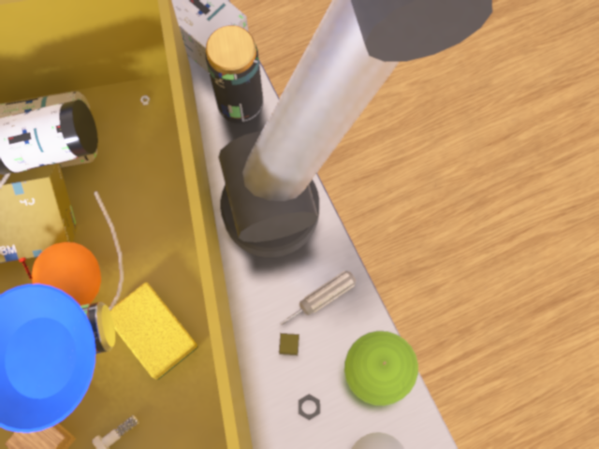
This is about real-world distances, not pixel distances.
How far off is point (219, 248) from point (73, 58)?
0.940 ft

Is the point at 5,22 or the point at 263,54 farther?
the point at 263,54

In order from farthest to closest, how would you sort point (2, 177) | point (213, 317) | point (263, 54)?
1. point (263, 54)
2. point (2, 177)
3. point (213, 317)

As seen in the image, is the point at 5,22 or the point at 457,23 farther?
the point at 5,22

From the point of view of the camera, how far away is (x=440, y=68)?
6.289 ft

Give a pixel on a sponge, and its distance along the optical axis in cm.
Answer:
[152, 331], 98.8 cm

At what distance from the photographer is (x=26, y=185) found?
37.72 inches

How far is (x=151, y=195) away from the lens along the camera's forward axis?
1.065 meters

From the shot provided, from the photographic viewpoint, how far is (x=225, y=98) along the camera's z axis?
102.2cm

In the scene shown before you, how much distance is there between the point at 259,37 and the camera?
194.1cm

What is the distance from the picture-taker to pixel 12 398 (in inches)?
33.99

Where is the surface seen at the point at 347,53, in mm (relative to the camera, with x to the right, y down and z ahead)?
(37, -130, 656)

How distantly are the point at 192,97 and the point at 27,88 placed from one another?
21.8 centimetres

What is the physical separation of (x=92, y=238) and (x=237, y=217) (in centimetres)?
21.6

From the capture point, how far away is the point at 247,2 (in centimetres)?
196.6

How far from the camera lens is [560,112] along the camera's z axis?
6.186 feet

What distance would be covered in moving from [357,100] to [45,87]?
1.727ft

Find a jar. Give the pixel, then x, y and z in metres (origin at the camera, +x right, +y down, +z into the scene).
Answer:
(235, 73), at (-0.071, -0.169, 0.958)

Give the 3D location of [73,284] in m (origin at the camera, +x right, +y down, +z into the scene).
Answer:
(-0.246, 0.066, 0.935)
